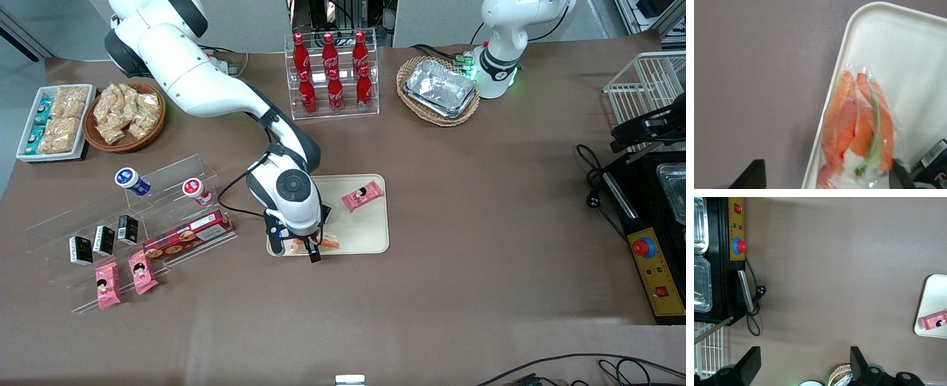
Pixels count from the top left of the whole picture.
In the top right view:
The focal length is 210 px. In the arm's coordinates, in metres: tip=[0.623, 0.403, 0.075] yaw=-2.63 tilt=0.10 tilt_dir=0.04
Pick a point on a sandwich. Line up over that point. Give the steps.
Sandwich: pixel (856, 135)
Going straight down, the gripper lands at: (829, 161)
Gap right in the image ≈ 0.021 m
Gap up in the image ≈ 0.023 m
Image right, in the arm's axes = (cos(yaw), sin(yaw)) = (cos(-2.63), sin(-2.63)) = (-0.872, -0.490)
Image up, in the arm's axes = (-sin(yaw), cos(yaw)) = (0.490, -0.872)
Move = gap right × image right + gap up × image up = 0.021 × (-0.872, -0.490) + 0.023 × (0.490, -0.872) = (-0.007, -0.030) m
Goal = tip + move = (0.623, 0.403) + (-0.007, -0.030) = (0.616, 0.373) m
Length of the move = √((-0.007)² + (-0.030)²) = 0.031 m
Lined up before the move (within 0.02 m)? 0.031 ≥ 0.02, so no
